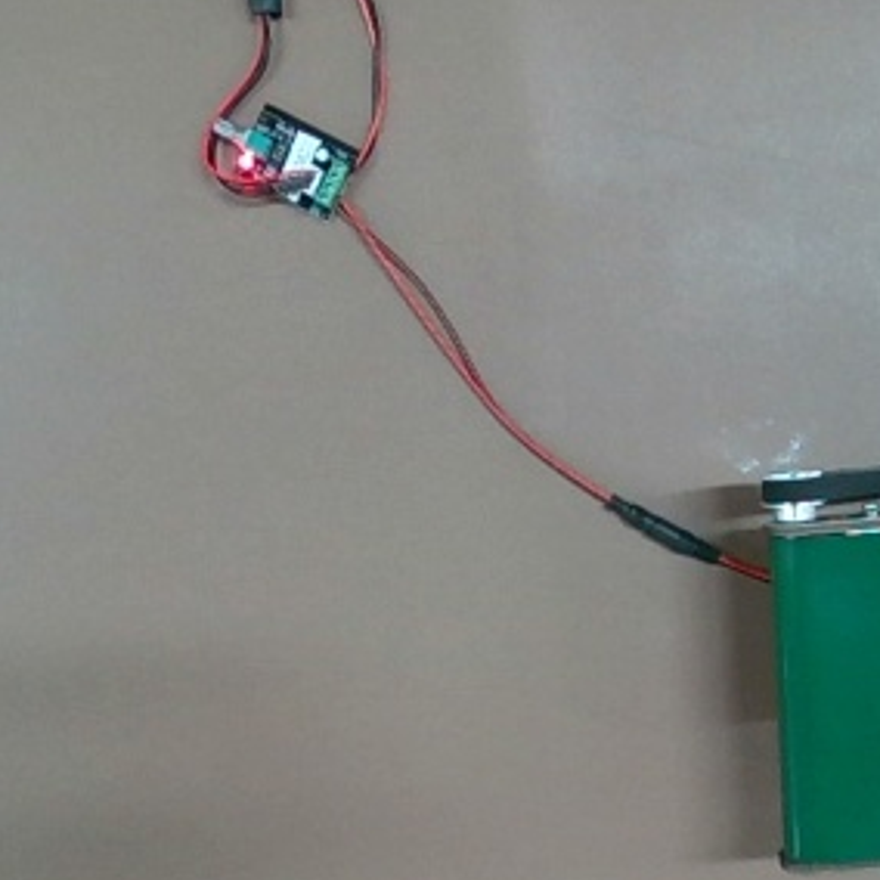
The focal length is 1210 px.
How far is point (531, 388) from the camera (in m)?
0.574
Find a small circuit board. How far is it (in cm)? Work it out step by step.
Location: (295, 153)
Opposite edges: (245, 133), (346, 188)
Size in the image = √((346 - 245)² + (188 - 133)²) = 115 px
Actual size ≈ 5.2 cm
Depth = focal length · actual size / size in the image = 1210 · 5.2 / 115 = 54.7 cm
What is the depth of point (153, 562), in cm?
58.9
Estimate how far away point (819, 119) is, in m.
0.552
